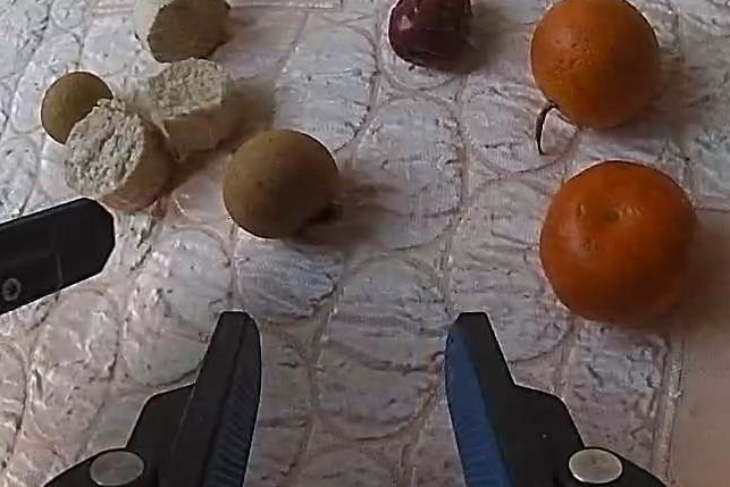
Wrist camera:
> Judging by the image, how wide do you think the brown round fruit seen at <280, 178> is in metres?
0.029 meters
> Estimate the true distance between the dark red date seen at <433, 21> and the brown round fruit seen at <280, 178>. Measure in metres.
0.059 meters
